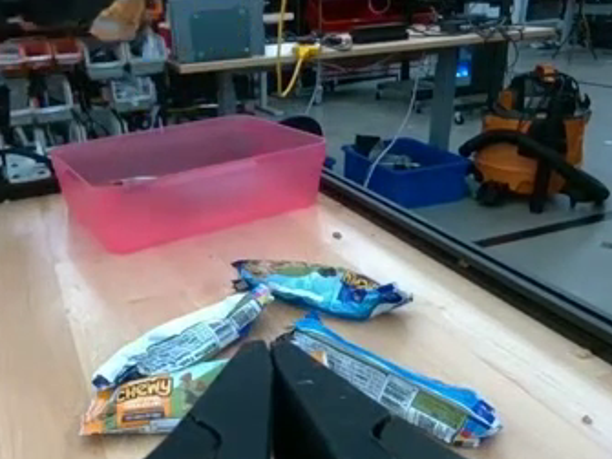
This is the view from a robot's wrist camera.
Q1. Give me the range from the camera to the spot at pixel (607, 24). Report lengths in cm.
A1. 608.2 cm from the camera.

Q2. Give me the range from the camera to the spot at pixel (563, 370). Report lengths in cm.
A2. 38.3 cm from the camera.

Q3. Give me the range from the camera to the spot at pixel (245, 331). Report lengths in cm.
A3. 40.5 cm from the camera.

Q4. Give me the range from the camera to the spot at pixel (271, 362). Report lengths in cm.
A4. 9.4 cm from the camera.

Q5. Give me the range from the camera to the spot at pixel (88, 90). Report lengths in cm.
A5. 244.2 cm from the camera.

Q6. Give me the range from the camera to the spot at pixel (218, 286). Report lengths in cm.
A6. 48.3 cm from the camera.

